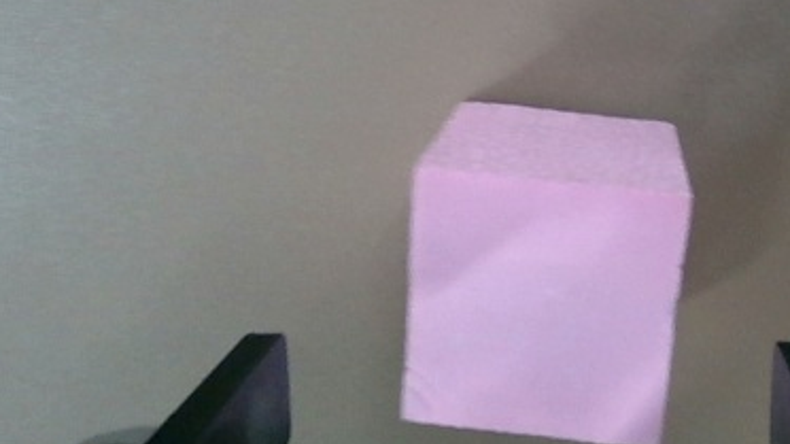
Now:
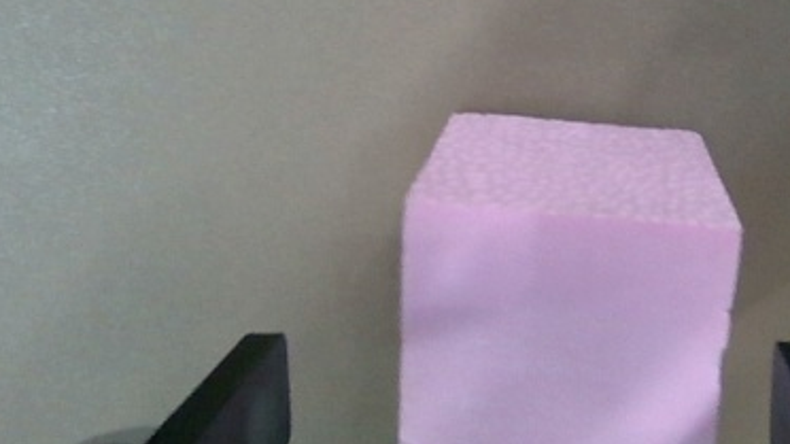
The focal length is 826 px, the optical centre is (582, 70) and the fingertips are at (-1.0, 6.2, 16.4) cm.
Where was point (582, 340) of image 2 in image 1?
[557, 286]
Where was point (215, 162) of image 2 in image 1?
[260, 138]
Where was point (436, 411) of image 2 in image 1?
[436, 344]
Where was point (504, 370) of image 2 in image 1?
[492, 311]
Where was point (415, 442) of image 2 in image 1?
[419, 370]
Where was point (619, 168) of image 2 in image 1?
[597, 148]
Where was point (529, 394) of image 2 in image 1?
[513, 330]
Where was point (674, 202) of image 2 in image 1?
[638, 176]
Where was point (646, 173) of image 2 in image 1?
[620, 152]
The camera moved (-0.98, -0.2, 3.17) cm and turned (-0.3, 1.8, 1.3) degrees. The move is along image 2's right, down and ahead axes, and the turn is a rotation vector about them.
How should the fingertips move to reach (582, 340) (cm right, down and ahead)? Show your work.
Match in image 1: (557, 286)
Lens distortion: small
Corrected for the turn = (557, 286) rotated by (0.3, -1.8, -1.3) degrees = (536, 282)
Parallax in y = 282 − 340 = -58 px
Pixels from centre = 282 − 70 = 212 px
Depth = (focal length × move down − pixels from centre × move ahead) ÷ parallax = (826 × (-0.2) − 212 × 3.17) ÷ (-58) = (-165.2 − 672.04) ÷ (-58) = -837.24 ÷ (-58) = 14.4 cm
Right of the camera = (x − centre x) × depth ÷ focal length = (582 − 582) × 14.4 ÷ 826 = 0.0 cm
Down from the camera = (y − centre y) × depth ÷ focal length = (340 − 70) × 14.4 ÷ 826 = 4.7 cm
From the fingertips = (right, down, depth) − fingertips = (0.0, 4.7, 14.4) − (-1.0, 6.2, 16.4) = (1.0, -1.5, -2.0) cm
Between the fingers? maybe
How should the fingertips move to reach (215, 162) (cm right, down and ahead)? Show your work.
Match in image 1: (260, 138)
Lens distortion: small
Corrected for the turn = (260, 138) rotated by (0.3, -1.8, -1.3) degrees = (231, 142)
Parallax in y = 142 − 162 = -20 px
Pixels from centre = 142 − 70 = 72 px
Depth = (focal length × move down − pixels from centre × move ahead) ÷ parallax = (826 × (-0.2) − 72 × 3.17) ÷ (-20) = (-165.2 − 228.24) ÷ (-20) = -393.44 ÷ (-20) = 19.7 cm
Right of the camera = (x − centre x) × depth ÷ focal length = (215 − 582) × 19.7 ÷ 826 = -8.8 cm
Down from the camera = (y − centre y) × depth ÷ focal length = (162 − 70) × 19.7 ÷ 826 = 2.2 cm
From the fingertips = (right, down, depth) − fingertips = (-8.8, 2.2, 19.7) − (-1.0, 6.2, 16.4) = (-7.8, -4.0, 3.3) cm
Between the fingers? no
